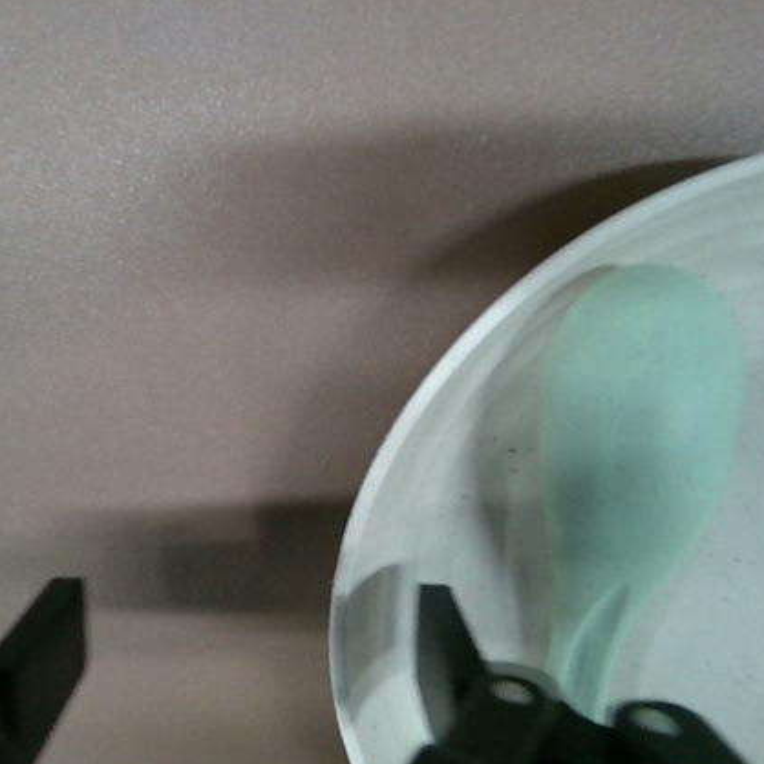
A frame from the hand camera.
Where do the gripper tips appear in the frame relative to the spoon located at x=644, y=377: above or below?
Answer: below
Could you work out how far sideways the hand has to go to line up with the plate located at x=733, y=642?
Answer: right by 11.2 cm
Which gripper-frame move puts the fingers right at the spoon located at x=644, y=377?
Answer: right by 7.8 cm, then up by 6.3 cm, then back by 2.2 cm
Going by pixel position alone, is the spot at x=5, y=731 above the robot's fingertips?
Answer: no
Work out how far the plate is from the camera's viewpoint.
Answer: roughly 16.3 cm
